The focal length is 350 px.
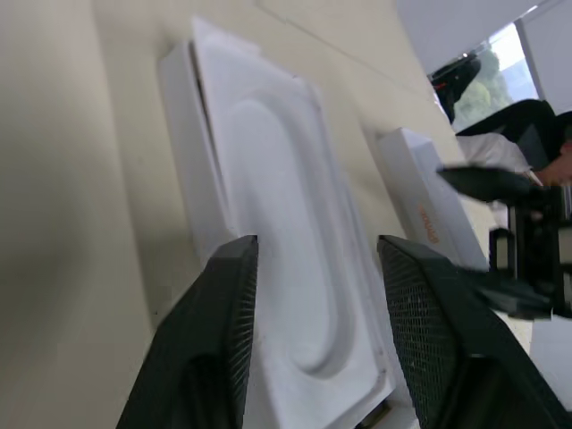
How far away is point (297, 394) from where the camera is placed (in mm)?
113

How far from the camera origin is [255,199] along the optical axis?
150 mm

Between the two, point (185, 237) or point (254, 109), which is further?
point (254, 109)

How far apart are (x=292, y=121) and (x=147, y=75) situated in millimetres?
71

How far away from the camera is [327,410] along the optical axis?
0.123 metres

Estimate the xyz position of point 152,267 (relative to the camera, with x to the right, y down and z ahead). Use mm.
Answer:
(-42, 17, 110)

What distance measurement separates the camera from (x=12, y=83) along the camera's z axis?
0.101 m

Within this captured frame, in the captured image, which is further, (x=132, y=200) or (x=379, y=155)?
(x=379, y=155)

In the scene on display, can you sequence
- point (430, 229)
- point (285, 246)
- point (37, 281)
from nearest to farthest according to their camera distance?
1. point (37, 281)
2. point (285, 246)
3. point (430, 229)

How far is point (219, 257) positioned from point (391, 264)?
4.7cm

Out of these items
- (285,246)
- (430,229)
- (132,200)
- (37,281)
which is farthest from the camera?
(430,229)

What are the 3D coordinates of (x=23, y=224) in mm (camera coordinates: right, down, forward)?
(-67, 3, 89)

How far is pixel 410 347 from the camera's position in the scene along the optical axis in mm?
79

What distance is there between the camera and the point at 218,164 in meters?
0.123

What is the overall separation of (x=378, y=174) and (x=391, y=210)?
1.26 inches

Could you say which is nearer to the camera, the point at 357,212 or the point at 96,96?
the point at 96,96

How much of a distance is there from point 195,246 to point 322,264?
2.70 inches

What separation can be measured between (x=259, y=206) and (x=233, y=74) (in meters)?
0.058

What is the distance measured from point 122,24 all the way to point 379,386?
187 millimetres

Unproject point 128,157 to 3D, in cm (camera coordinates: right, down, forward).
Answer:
(-5.4, -1.9, 12.0)

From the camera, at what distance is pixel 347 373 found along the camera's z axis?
0.467 feet

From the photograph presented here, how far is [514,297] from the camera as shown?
18.8cm

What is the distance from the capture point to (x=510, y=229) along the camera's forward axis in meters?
0.224
